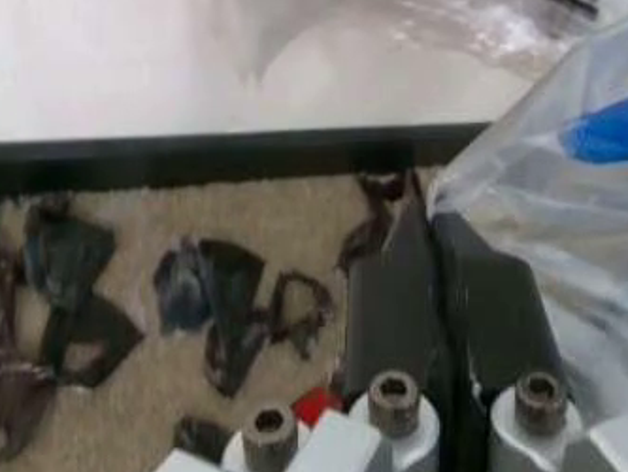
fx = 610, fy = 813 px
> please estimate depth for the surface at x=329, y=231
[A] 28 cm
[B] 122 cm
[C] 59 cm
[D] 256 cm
[C]
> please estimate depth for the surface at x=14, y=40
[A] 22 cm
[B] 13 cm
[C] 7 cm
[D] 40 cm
[D]
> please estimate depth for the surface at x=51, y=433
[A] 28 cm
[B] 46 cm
[B]
